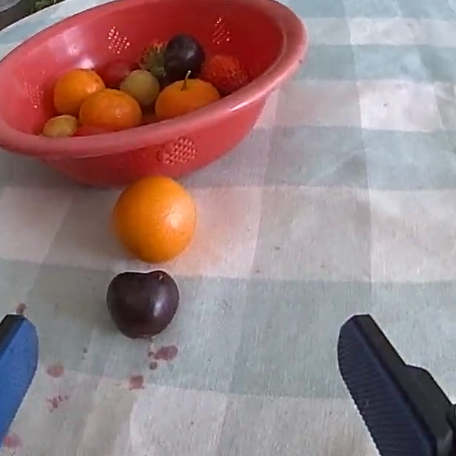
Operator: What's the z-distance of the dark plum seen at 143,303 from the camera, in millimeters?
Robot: Approx. 176 mm.
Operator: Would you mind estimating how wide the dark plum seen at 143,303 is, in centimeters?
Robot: Approx. 2.9 cm.
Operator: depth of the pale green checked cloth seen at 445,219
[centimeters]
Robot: Approx. 19.5 cm.
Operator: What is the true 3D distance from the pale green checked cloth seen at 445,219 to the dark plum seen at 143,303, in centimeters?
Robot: Approx. 14.6 cm.
